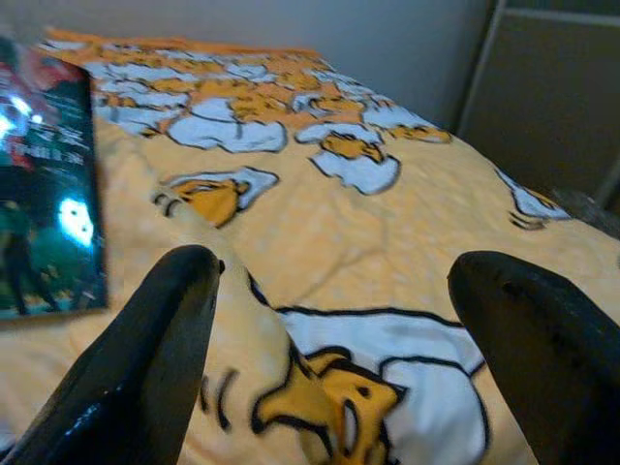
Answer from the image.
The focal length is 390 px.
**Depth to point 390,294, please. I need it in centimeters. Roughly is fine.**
Approx. 33 cm.

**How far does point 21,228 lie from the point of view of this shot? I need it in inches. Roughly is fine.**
Approx. 9 in.

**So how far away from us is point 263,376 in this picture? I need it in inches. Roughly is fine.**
Approx. 9 in.

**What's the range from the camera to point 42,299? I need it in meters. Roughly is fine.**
Approx. 0.24 m.

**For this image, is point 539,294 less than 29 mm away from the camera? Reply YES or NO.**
NO.

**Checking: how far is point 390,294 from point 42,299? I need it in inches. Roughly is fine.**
Approx. 10 in.

